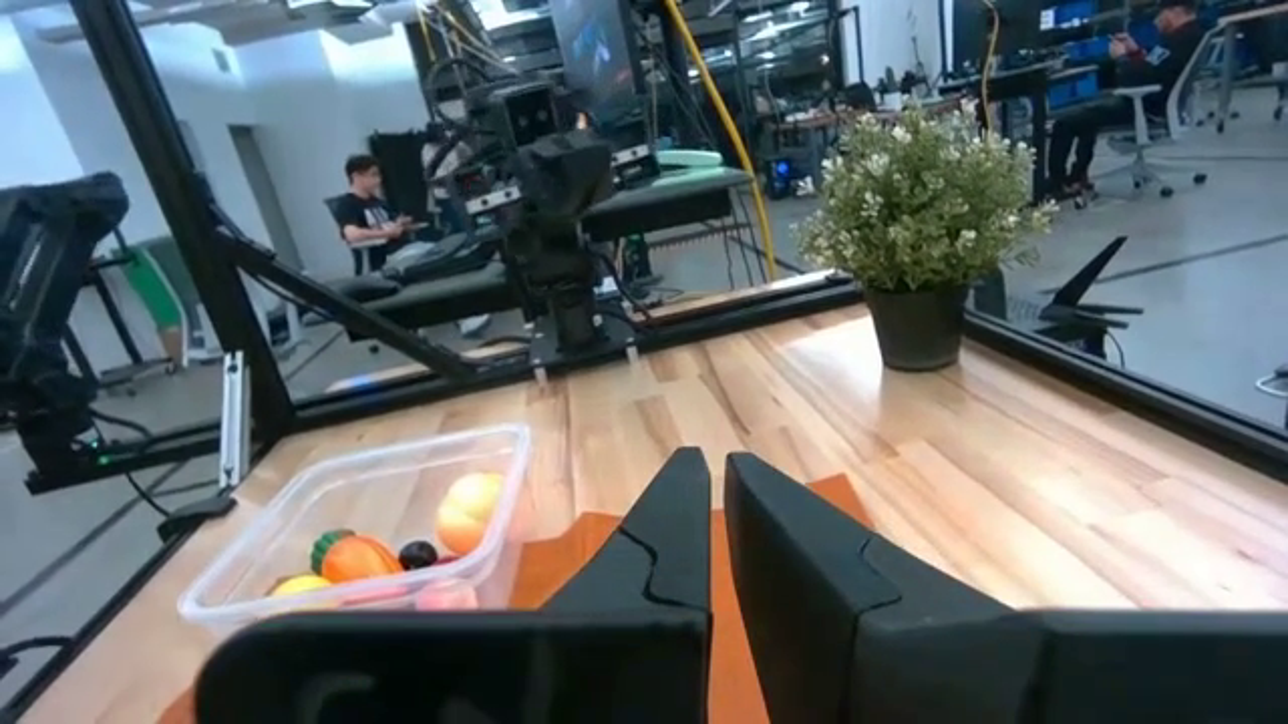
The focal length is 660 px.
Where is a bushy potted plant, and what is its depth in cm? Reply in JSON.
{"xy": [928, 220], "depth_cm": 47.8}
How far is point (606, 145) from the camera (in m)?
0.525
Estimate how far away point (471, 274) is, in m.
1.160
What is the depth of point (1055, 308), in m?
1.002
